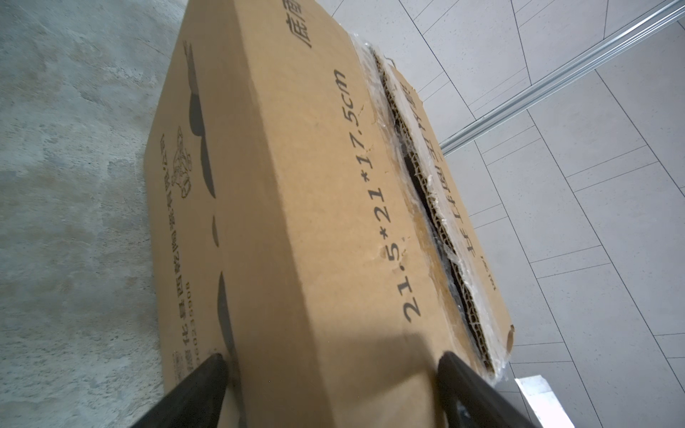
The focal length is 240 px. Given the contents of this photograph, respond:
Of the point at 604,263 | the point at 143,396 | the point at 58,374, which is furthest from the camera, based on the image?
the point at 604,263

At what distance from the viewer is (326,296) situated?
7.1 centimetres

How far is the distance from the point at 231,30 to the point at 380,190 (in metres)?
0.085

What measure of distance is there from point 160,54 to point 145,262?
0.230 m

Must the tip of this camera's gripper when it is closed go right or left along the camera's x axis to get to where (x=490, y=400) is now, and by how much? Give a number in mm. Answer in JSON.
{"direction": "right", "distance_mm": 45}

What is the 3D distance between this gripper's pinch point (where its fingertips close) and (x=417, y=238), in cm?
7.1

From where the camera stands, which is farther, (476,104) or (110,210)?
(476,104)

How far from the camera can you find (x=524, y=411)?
1.925 ft

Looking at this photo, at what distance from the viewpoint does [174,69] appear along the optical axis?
5.62 inches

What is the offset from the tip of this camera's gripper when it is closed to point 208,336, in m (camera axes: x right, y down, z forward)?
(-0.055, -0.005, 0.014)

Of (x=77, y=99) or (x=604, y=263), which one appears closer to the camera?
(x=77, y=99)

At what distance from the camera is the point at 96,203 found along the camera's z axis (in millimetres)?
186

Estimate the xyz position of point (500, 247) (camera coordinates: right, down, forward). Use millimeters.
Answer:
(464, 50, 656)

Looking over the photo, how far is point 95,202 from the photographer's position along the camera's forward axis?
185 mm

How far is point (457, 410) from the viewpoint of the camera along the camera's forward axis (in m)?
0.080

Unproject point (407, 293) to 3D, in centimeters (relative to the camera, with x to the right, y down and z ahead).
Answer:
(3.1, 2.5, 9.9)

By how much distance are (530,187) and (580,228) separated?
5.28 inches

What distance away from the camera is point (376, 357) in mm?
76

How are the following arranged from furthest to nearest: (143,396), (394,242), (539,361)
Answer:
1. (539,361)
2. (143,396)
3. (394,242)

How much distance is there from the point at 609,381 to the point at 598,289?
176mm

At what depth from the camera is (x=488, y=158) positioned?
69.6 cm

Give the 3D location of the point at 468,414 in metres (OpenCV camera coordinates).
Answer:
(0.041, 0.052, 0.071)

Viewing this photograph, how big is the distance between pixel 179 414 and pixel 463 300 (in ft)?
0.438

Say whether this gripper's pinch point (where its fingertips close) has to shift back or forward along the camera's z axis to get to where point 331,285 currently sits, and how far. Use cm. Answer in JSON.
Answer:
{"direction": "back", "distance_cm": 2.1}

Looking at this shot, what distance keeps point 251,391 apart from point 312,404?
2.9cm

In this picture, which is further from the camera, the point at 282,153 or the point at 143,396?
the point at 143,396

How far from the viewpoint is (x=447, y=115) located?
664 millimetres
